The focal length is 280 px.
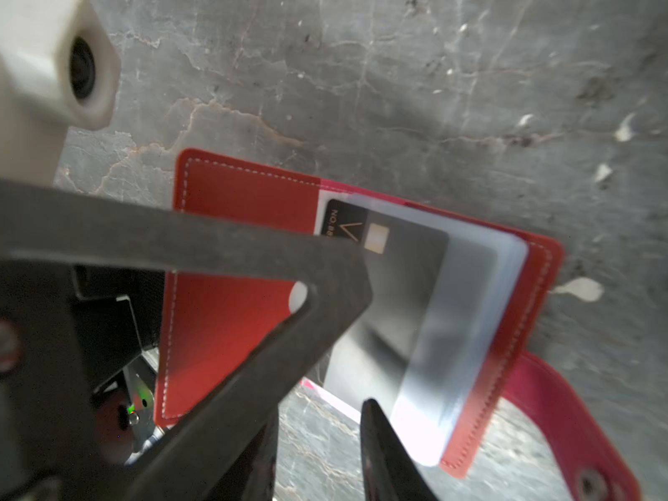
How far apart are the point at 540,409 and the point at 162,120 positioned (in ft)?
0.801

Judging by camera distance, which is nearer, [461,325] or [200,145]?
[461,325]

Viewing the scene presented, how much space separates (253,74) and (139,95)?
0.318 ft

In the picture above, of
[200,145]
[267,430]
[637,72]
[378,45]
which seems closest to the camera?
[267,430]

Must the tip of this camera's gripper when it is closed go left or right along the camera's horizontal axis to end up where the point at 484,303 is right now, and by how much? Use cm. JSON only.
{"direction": "right", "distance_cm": 6.0}

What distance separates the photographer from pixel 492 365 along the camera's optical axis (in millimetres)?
111

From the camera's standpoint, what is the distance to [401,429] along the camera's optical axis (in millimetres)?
118

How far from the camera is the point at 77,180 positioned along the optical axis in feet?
0.749

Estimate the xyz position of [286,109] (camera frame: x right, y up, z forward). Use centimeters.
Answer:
(-2.5, 6.8, 14.5)

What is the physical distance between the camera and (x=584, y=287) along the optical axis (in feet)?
0.349

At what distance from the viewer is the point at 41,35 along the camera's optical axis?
7.7cm

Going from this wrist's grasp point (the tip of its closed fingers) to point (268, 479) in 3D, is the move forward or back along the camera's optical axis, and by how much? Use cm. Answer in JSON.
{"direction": "back", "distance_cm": 3.2}

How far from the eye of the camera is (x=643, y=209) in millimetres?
98

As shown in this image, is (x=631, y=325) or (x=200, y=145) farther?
(x=200, y=145)

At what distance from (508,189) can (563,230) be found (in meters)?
0.023

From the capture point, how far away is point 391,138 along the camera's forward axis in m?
0.127

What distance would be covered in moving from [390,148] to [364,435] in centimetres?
10.5

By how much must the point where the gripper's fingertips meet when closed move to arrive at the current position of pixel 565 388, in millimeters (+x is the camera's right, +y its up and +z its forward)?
(89, 4, 11)

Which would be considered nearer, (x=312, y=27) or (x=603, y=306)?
(x=603, y=306)

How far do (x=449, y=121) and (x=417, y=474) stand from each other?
113mm

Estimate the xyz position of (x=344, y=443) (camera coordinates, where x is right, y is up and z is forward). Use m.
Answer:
(0.005, -0.099, 0.155)

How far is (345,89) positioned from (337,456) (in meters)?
0.180

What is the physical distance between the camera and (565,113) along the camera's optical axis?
0.103 meters

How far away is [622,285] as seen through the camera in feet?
0.336

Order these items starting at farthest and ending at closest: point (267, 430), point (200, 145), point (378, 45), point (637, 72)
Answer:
point (200, 145), point (378, 45), point (637, 72), point (267, 430)

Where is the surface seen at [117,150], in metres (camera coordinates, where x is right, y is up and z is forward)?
(-0.162, 0.070, 0.203)

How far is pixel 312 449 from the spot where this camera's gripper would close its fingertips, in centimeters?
9.1
